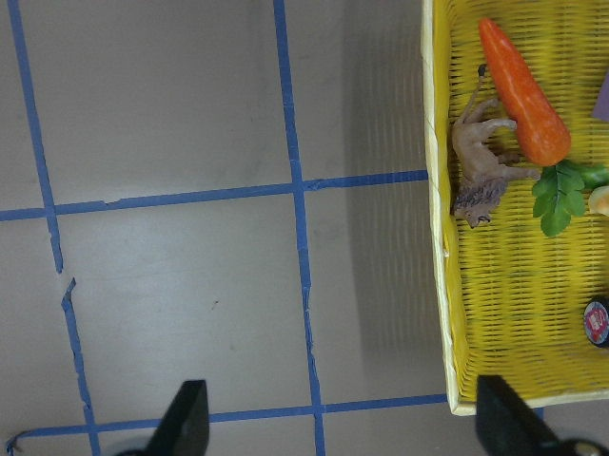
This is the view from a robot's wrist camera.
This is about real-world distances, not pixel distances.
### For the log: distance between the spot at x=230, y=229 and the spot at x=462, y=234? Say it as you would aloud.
twenty-three centimetres

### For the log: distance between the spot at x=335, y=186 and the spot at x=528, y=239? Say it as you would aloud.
twenty centimetres

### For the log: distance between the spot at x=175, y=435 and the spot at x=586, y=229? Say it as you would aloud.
forty-five centimetres

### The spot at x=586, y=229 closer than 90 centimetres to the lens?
yes

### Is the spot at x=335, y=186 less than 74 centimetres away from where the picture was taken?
yes

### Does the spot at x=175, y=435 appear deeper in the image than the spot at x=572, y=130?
no

